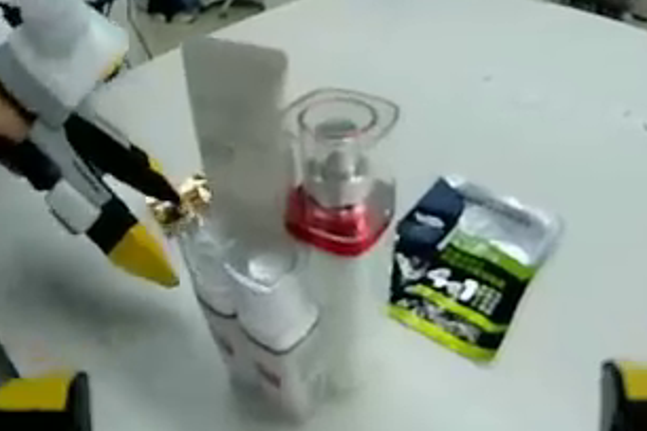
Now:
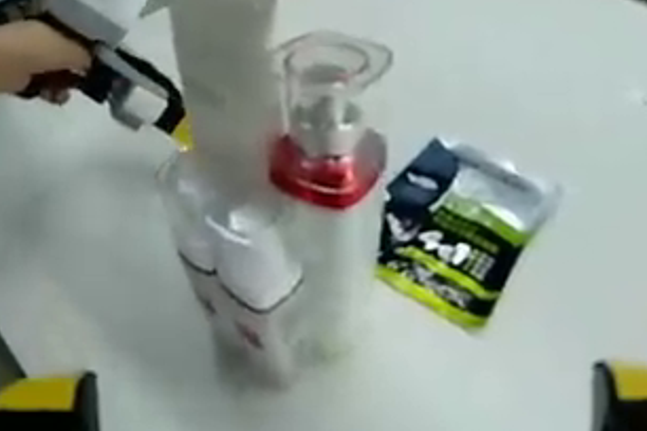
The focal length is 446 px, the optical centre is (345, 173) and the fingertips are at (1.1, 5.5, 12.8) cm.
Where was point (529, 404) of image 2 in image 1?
[538, 428]
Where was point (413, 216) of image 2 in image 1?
[421, 255]
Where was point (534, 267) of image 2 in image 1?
[541, 298]
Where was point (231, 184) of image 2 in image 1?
[247, 233]
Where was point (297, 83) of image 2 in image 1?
[310, 139]
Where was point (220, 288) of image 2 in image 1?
[240, 331]
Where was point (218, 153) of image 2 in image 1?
[234, 203]
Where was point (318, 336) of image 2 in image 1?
[332, 374]
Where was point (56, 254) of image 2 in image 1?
[71, 295]
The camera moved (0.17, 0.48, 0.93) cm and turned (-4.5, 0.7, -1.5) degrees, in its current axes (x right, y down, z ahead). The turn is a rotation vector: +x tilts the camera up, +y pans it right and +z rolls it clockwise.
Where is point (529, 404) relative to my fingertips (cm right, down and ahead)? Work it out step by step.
Match in image 1: (538, 428)
Lens distortion: too large to triangulate
Estimated depth ~ 20.3 cm
Right of the camera ~ 10.0 cm
Down from the camera ~ 12.5 cm
Offset = (right, down, depth) - fingertips = (10.0, 12.5, 20.3) - (1.1, 5.5, 12.8) = (8.9, 7.0, 7.5) cm
Between the fingers? no
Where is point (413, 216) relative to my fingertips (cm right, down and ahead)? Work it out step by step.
Match in image 1: (421, 255)
Lens distortion: small
With the camera's turn undone = (421, 255) rotated by (4.5, -0.7, 1.5) degrees = (413, 221)
Shift in y = 221 - 216 = 5 px, too small to triangulate
Estimated depth ~ 30.9 cm
Right of the camera = (x - centre x) * depth / focal length = (413 - 345) * 30.9 / 446 = 4.7 cm
Down from the camera = (y - centre y) * depth / focal length = (216 - 173) * 30.9 / 446 = 3.0 cm
Offset = (right, down, depth) - fingertips = (4.7, 3.0, 30.9) - (1.1, 5.5, 12.8) = (3.6, -2.5, 18.1) cm
Between the fingers? no
